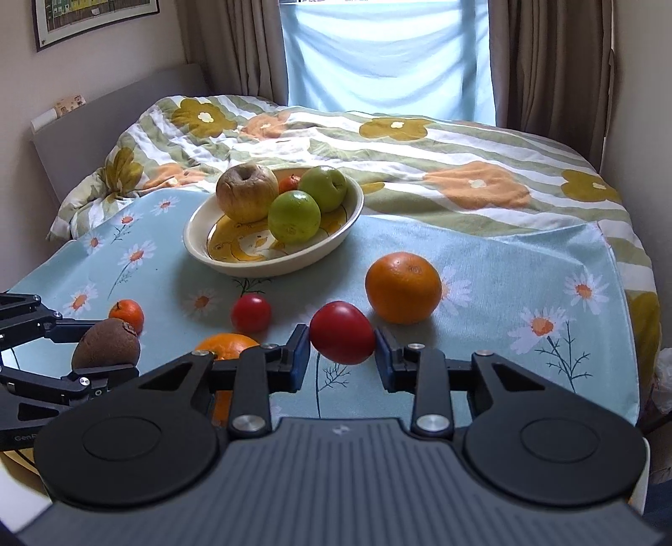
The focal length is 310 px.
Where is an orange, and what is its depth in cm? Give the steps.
Position in the image: (402, 283)
Edges: (369, 299), (439, 276)
Size in pixels = √((439 − 369)² + (299 − 276)²) = 74 px
Physical size ≈ 5.5 cm
Distance = focal length × physical size ÷ size in pixels = 310 × 5.5 ÷ 74 = 23.0 cm
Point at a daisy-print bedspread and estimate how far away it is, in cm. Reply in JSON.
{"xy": [472, 179], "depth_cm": 75.5}
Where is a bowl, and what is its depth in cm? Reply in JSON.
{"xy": [243, 249], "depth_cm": 32.2}
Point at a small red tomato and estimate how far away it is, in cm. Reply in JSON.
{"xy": [250, 313], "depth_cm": 23.3}
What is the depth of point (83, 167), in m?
0.978
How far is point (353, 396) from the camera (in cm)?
19.5
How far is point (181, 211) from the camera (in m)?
0.425
